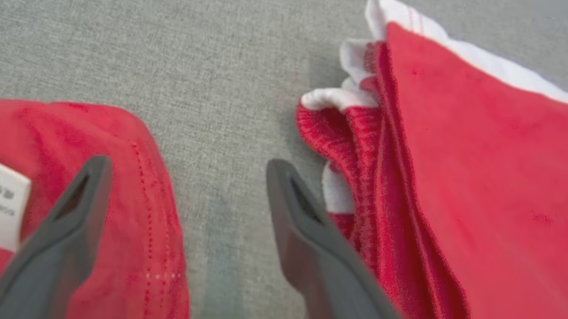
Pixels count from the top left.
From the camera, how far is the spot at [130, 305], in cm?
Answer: 11.8 centimetres
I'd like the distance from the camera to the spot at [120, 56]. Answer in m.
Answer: 0.152 metres
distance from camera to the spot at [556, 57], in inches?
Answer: 10.4 inches
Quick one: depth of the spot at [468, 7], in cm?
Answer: 25.5 centimetres
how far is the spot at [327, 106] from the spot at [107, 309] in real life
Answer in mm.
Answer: 104 millimetres
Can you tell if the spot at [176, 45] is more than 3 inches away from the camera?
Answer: yep
